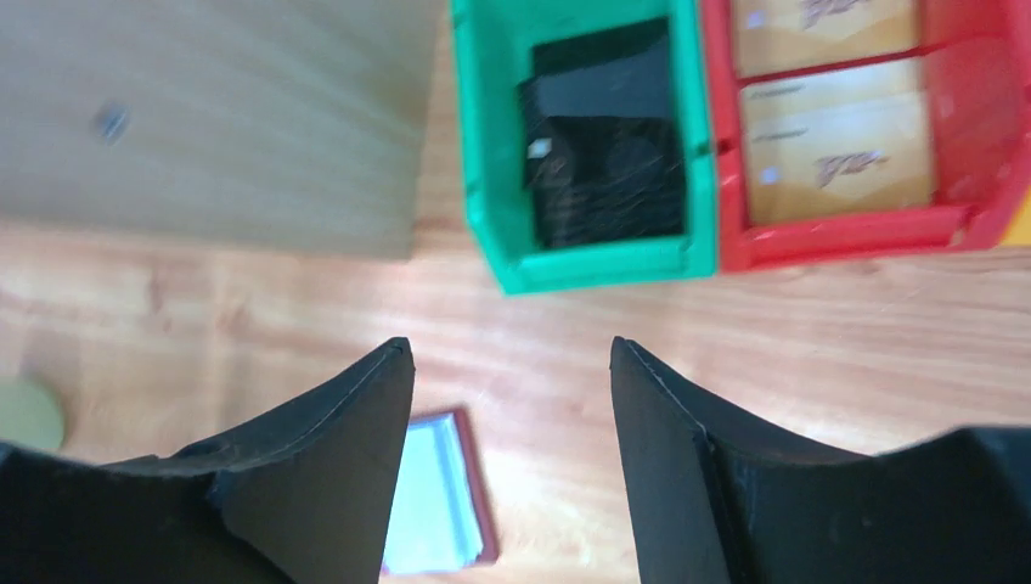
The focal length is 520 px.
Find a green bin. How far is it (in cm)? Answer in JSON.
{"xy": [502, 27], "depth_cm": 31.5}
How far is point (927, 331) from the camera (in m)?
0.27
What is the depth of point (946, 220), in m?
0.24
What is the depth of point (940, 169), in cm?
26.4
